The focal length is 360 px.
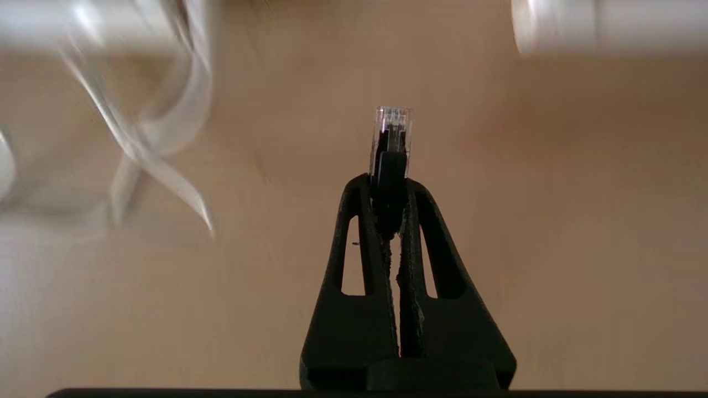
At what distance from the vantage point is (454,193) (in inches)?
6.94

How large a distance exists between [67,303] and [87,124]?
82 mm

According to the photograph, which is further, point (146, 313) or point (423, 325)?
point (146, 313)

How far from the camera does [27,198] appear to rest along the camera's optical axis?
6.17 inches

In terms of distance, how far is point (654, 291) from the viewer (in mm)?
167

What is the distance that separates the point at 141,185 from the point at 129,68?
0.050 metres

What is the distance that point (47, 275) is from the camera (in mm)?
162

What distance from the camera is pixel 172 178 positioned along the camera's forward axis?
161 millimetres

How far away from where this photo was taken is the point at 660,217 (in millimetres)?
160

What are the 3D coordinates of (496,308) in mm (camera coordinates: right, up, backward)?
(68, -49, -166)

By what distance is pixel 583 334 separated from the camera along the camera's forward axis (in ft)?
0.559

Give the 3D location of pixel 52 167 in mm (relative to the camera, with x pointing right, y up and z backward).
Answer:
(-129, 16, -156)

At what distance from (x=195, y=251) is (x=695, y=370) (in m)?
0.251

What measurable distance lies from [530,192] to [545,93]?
48 millimetres

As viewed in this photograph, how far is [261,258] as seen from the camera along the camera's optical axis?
0.548ft

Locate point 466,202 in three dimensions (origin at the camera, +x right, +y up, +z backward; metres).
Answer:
(0.057, 0.001, -0.175)

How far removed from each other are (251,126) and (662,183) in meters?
0.187

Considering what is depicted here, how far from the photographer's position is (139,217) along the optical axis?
0.162m

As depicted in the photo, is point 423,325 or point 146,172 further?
point 146,172

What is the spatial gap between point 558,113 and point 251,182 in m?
0.149
